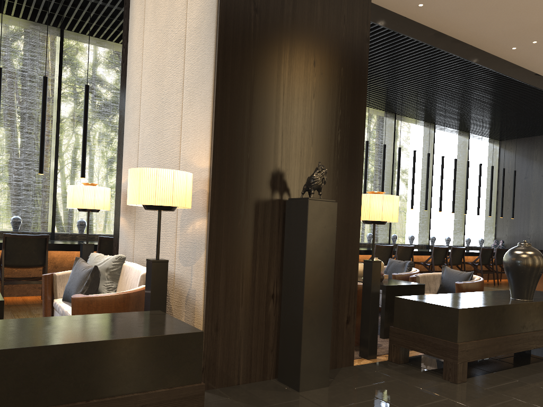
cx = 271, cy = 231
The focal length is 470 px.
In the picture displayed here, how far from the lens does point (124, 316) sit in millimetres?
2438

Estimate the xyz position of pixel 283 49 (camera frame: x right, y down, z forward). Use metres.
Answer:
(0.08, -1.21, 3.11)

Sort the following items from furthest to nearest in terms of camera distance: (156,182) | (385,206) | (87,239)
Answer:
(87,239)
(385,206)
(156,182)

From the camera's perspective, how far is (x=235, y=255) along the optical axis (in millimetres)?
2958

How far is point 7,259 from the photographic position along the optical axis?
5.23 m

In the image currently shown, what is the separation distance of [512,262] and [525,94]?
7.01 meters

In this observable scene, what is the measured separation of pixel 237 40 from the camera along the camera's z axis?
2.92 meters

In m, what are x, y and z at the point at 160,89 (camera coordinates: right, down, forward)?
(-0.88, -1.12, 3.73)

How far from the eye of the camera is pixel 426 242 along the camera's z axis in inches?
483

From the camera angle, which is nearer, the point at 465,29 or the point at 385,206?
the point at 385,206

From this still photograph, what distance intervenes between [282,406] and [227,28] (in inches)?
89.6

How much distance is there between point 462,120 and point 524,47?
400 centimetres

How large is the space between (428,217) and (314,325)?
1010 centimetres

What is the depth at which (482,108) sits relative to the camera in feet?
34.6

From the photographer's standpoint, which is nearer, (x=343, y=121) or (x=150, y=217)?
(x=343, y=121)

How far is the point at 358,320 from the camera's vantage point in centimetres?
409

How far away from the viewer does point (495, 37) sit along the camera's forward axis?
7.38 metres

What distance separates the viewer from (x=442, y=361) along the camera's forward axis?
12.5 feet

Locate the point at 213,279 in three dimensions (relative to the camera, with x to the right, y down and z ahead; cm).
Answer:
(-35, 30, 288)

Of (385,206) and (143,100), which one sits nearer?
(385,206)

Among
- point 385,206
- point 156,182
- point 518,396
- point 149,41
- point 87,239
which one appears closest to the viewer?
point 156,182

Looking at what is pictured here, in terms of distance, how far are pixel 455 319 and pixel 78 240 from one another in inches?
218

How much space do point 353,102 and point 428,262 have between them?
7011 millimetres
